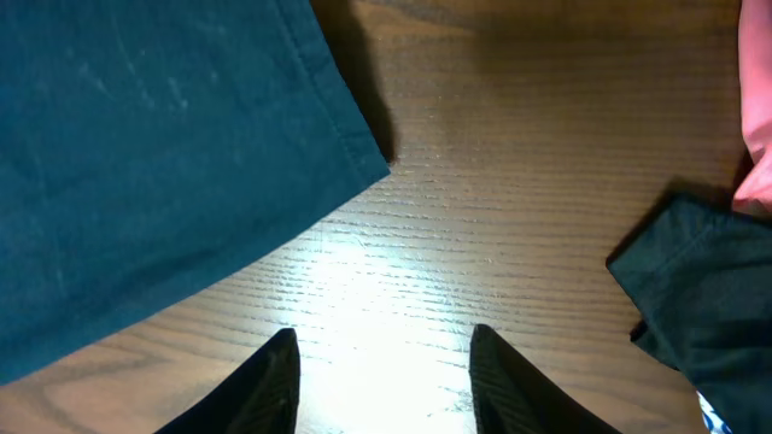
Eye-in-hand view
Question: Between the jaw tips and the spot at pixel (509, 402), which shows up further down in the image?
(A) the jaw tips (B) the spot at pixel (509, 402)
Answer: B

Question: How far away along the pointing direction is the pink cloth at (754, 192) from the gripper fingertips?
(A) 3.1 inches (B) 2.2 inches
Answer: A

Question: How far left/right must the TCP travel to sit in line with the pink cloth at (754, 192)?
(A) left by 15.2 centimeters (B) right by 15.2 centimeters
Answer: B

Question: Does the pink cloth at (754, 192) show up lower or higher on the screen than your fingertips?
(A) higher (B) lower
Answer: A

